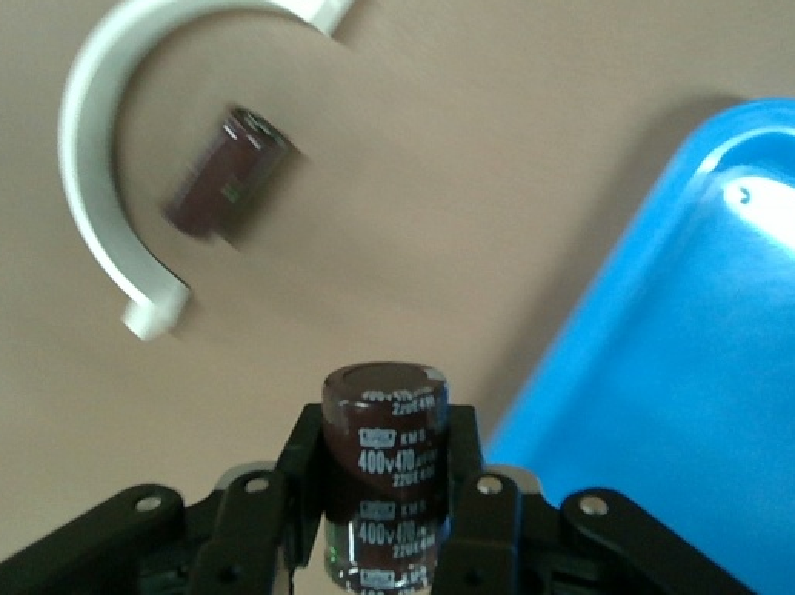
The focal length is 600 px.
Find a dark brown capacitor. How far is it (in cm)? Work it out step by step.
Pixel: (246, 149)
Opposite edges: (189, 234), (265, 120)
Apparent size = √((265 - 189)² + (234 - 120)²) = 137 px
True size ≈ 6.4 cm
Depth = focal length × true size / apparent size = 600 × 6.4 / 137 = 28.0 cm
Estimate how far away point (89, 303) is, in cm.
32.5
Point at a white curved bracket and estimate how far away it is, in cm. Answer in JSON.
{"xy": [176, 0], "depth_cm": 26.8}
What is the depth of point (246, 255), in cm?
30.2
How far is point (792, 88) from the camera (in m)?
0.24
